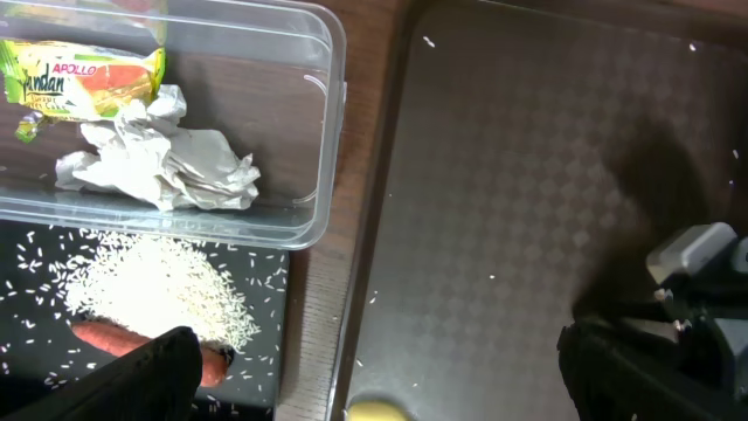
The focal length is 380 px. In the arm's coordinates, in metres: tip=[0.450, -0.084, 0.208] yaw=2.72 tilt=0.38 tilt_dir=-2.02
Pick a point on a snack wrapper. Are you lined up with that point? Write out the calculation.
Snack wrapper: at (74, 81)
Going straight down, the gripper lands at: (372, 232)
Gap right in the picture ≈ -0.221 m
Gap up in the picture ≈ 0.112 m
Picture right, in the arm's axes = (cos(yaw), sin(yaw)) = (cos(2.72), sin(2.72)) = (-0.912, 0.409)
Picture up, in the arm's axes = (-sin(yaw), cos(yaw)) = (-0.409, -0.912)
Move = gap right × picture right + gap up × picture up = -0.221 × (-0.912, 0.409) + 0.112 × (-0.409, -0.912) = (0.156, -0.193) m
New position = tip + move = (0.450, -0.084) + (0.156, -0.193) = (0.606, -0.277) m
Distance to move = √(0.156² + (-0.193)²) = 0.248 m
Lined up (within 0.02 m)? 0.248 ≥ 0.02, so no
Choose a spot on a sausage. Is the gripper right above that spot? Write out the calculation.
Sausage: at (102, 335)
Going straight down, the gripper lands at: (372, 232)
Gap right in the picture ≈ -0.222 m
Gap up in the picture ≈ -0.087 m
Picture right, in the arm's axes = (cos(yaw), sin(yaw)) = (cos(2.72), sin(2.72)) = (-0.912, 0.409)
Picture up, in the arm's axes = (-sin(yaw), cos(yaw)) = (-0.409, -0.912)
Move = gap right × picture right + gap up × picture up = -0.222 × (-0.912, 0.409) + (-0.087) × (-0.409, -0.912) = (0.238, -0.011) m
New position = tip + move = (0.450, -0.084) + (0.238, -0.011) = (0.688, -0.095) m
Distance to move = √(0.238² + (-0.011)²) = 0.238 m
Lined up (within 0.02 m)? 0.238 ≥ 0.02, so no
